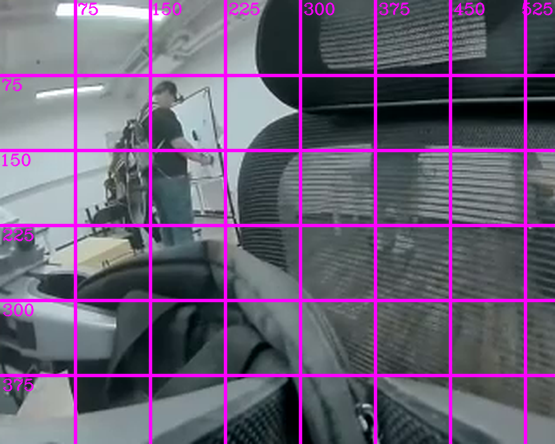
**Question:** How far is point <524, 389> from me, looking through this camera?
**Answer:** 10.2 cm.

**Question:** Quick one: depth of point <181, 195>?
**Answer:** 226.1 cm.

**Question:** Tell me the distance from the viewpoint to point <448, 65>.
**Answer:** 13.3 cm.

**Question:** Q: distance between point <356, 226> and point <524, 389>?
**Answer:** 17.5 cm.

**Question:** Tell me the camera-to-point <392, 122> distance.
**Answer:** 17.3 cm.

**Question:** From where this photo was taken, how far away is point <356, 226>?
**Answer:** 20.4 cm.

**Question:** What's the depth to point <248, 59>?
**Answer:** 352.8 cm.

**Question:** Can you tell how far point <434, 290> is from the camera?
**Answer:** 15.4 cm.

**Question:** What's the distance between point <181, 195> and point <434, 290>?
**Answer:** 232.4 cm.

